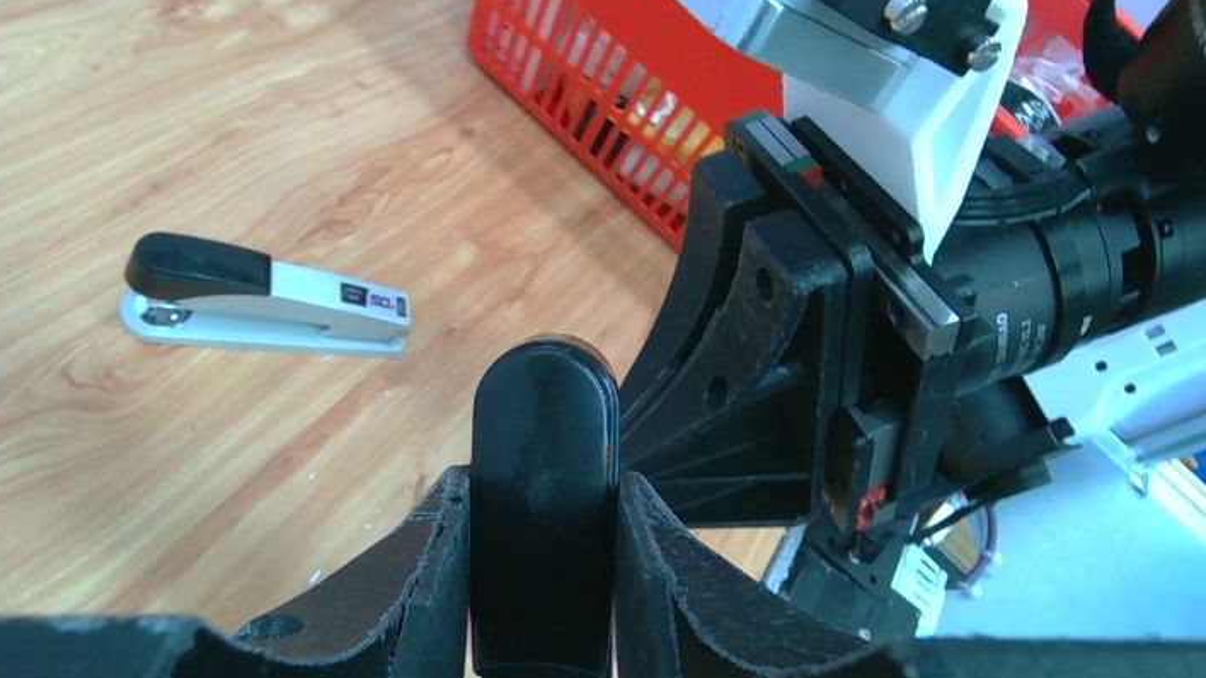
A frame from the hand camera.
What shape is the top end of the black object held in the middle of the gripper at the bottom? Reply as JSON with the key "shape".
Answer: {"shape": "rounded"}
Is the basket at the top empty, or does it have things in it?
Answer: It has things in it
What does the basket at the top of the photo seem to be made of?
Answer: Plastic
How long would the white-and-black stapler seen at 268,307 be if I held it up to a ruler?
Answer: 144 mm.
